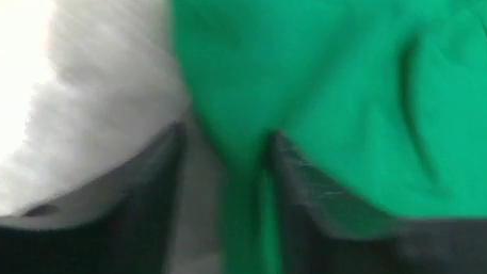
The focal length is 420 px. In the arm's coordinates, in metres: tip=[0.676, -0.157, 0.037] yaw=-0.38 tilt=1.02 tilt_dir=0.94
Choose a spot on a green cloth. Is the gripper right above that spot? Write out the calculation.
Green cloth: pixel (429, 86)
Where the gripper would land: (220, 136)
Offset right in the image ~ 0.098 m
Offset up in the image ~ 0.023 m
Image right, in the arm's axes = (cos(yaw), sin(yaw)) = (cos(-0.38), sin(-0.38)) = (0.929, -0.371)
Image up, in the arm's axes = (-sin(yaw), cos(yaw)) = (0.371, 0.929)
Move = offset right * image right + offset up * image up = 0.098 * (0.929, -0.371) + 0.023 * (0.371, 0.929) = (0.100, -0.015) m
New position = tip + move = (0.676, -0.157) + (0.100, -0.015) = (0.776, -0.172) m
Distance to move = sqrt(0.100**2 + (-0.015)**2) = 0.101 m
Lined up (within 0.02 m)? 0.101 >= 0.02, so no
